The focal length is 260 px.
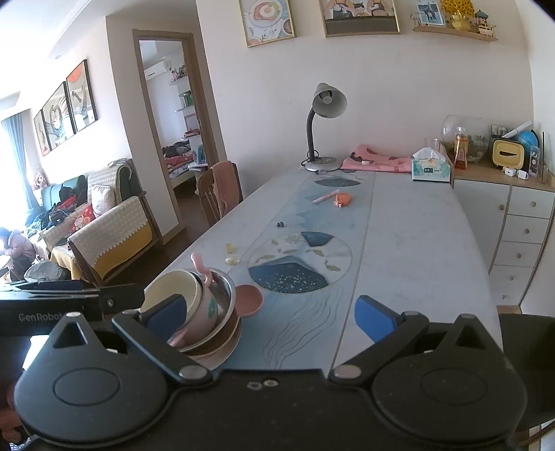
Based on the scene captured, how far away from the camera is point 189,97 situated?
3012 mm

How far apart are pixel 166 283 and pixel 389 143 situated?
4.069ft

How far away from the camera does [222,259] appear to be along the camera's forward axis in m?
0.656

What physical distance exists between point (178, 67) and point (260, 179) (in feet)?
8.287

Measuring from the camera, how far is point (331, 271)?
551 millimetres

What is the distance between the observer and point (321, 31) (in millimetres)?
1052

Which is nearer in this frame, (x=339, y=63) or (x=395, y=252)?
(x=395, y=252)

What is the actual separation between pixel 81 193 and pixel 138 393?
10.158ft

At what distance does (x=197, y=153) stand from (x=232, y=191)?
85.45 inches

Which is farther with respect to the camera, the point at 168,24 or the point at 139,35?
the point at 168,24

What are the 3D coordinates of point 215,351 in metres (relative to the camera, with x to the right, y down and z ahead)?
(-0.092, 0.187, 0.350)

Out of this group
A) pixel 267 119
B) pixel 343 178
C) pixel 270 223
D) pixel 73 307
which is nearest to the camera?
pixel 73 307

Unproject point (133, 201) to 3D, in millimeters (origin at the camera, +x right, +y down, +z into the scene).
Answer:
(-1189, -212, 1926)

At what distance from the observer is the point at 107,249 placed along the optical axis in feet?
5.613

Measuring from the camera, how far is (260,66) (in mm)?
1267

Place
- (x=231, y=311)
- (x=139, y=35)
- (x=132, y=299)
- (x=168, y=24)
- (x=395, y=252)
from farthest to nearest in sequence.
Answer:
(x=168, y=24)
(x=139, y=35)
(x=395, y=252)
(x=231, y=311)
(x=132, y=299)

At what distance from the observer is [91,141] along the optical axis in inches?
82.63

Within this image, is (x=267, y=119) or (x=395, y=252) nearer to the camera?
(x=395, y=252)

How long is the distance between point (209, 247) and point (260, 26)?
1.229 meters

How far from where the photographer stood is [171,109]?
10.971ft

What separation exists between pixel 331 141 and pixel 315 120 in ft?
0.473

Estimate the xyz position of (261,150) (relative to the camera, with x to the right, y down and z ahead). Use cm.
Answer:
(-9.5, -45.4, 153.1)

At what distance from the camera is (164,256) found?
2.186 m
